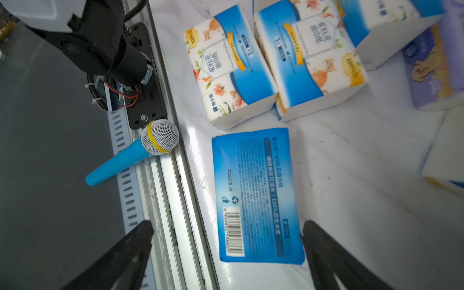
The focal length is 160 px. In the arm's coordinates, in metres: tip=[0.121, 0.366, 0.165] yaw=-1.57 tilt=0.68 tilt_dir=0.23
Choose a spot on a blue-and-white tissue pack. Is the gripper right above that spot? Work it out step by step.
Blue-and-white tissue pack: at (258, 222)
Spot straight below the gripper: (241, 205)
Gap right in the image ≈ 0.018 m
Gap up in the image ≈ -0.015 m
Image right, in the arm's axes = (cos(yaw), sin(yaw)) = (cos(-1.57), sin(-1.57)) = (0.001, -1.000)
Image up, in the arm's axes = (-sin(yaw), cos(yaw)) = (1.000, 0.001)
Move = gap right * image right + gap up * image up = 0.018 * (0.001, -1.000) + (-0.015) * (1.000, 0.001) = (-0.015, -0.018) m
Target = tip + move = (0.121, 0.366) + (-0.015, -0.018) = (0.106, 0.348) m
Length of the move = sqrt((-0.015)^2 + (-0.018)^2) = 0.023 m
Lined up (within 0.02 m)? 0.023 >= 0.02, so no
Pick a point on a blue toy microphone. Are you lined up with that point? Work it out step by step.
Blue toy microphone: at (158, 140)
Spot straight below the gripper: (241, 205)
Gap right in the image ≈ -0.122 m
Gap up in the image ≈ 0.075 m
Image right, in the arm's axes = (cos(yaw), sin(yaw)) = (cos(-1.57), sin(-1.57)) = (0.001, -1.000)
Image up, in the arm's axes = (-sin(yaw), cos(yaw)) = (1.000, 0.001)
Move = gap right * image right + gap up * image up = -0.122 * (0.001, -1.000) + 0.075 * (1.000, 0.001) = (0.075, 0.122) m
Target = tip + move = (0.121, 0.366) + (0.075, 0.122) = (0.196, 0.488) m
Length of the move = sqrt(0.075^2 + 0.122^2) = 0.143 m
Lined up (within 0.02 m)? 0.143 >= 0.02, so no
